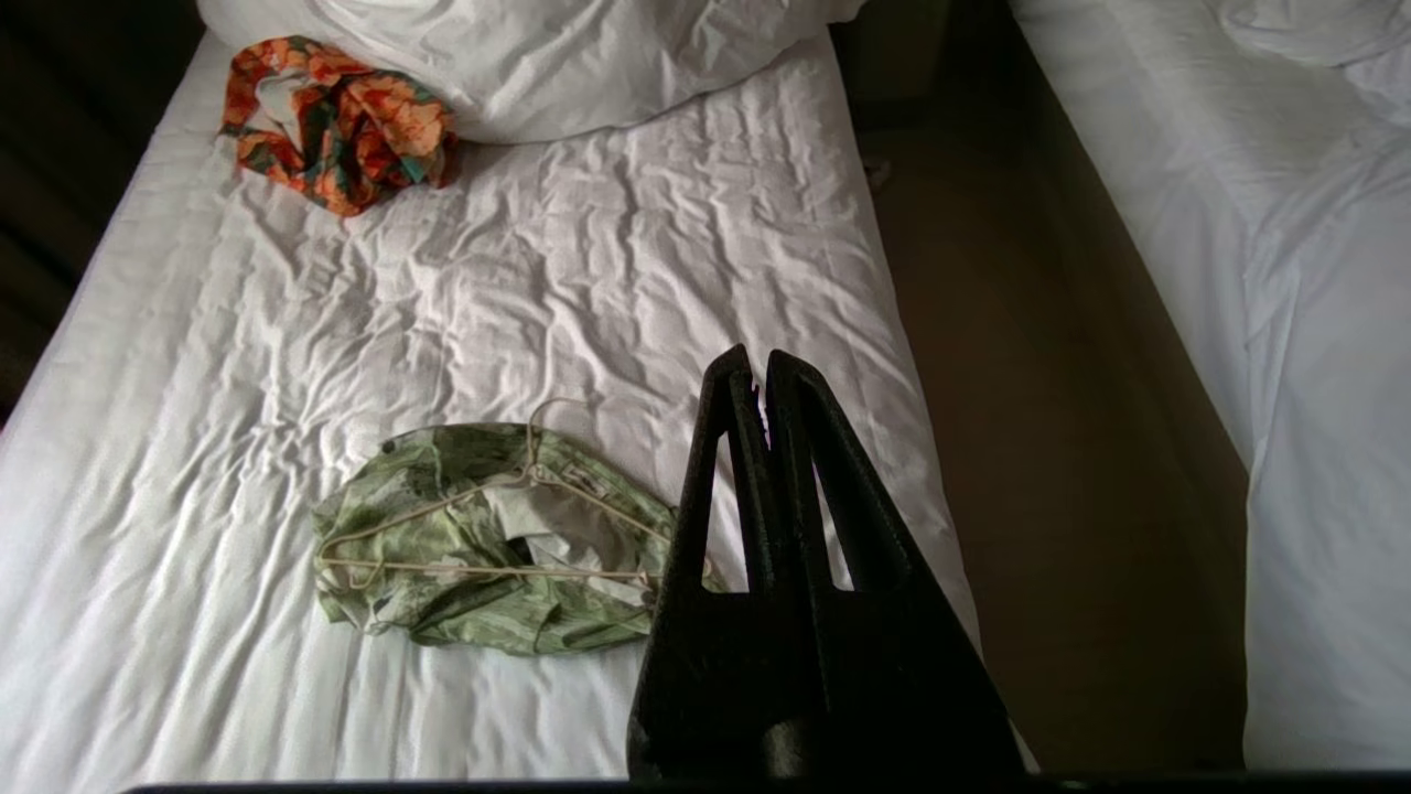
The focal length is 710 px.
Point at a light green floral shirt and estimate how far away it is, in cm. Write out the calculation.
Location: (484, 542)
Edges: (478, 646), (503, 423)
Span in the image = √((503 − 478)² + (646 − 423)²) = 224 px
Real span ≈ 24.9 cm
Depth = focal length × real span ÷ span in the image = 710 × 24.9 ÷ 224 = 78.9 cm
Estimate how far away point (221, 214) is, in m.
1.087
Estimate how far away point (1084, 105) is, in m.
1.422
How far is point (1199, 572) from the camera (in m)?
1.319
